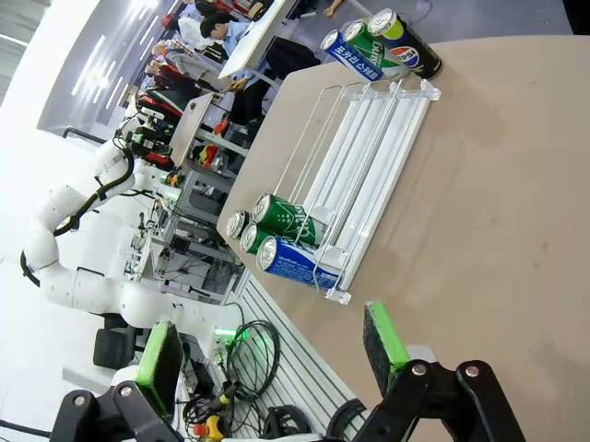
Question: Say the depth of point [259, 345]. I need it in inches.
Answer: Roughly 36 inches.

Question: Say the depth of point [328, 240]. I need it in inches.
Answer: Roughly 22 inches.

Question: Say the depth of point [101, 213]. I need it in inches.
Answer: Roughly 95 inches.

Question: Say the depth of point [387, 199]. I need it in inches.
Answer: Roughly 20 inches.

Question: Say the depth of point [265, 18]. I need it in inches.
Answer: Roughly 70 inches.

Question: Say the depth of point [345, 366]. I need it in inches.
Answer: Roughly 18 inches.

